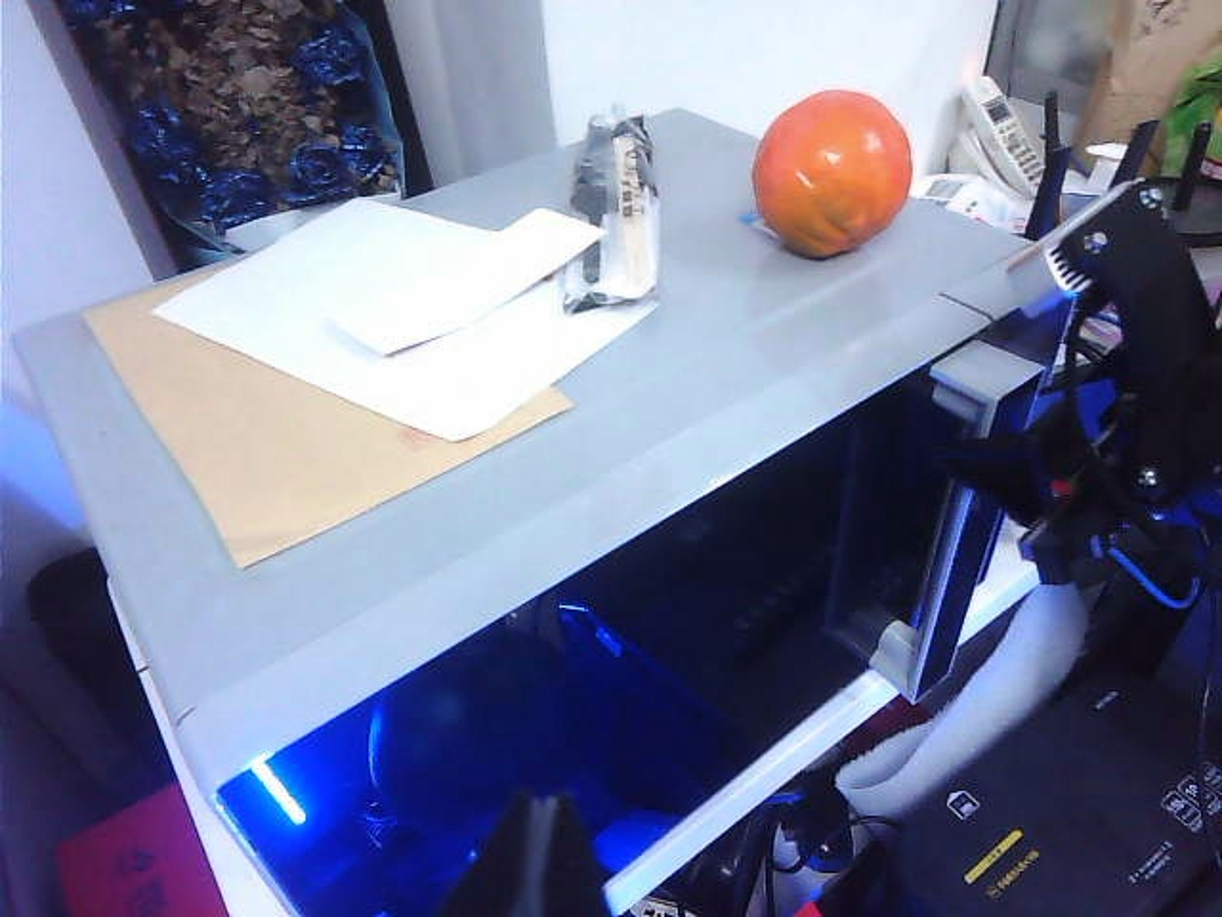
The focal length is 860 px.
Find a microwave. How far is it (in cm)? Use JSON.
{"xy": [524, 583], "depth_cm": 29.5}
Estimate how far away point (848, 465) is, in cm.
43.4
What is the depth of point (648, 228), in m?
0.466
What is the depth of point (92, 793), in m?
0.883
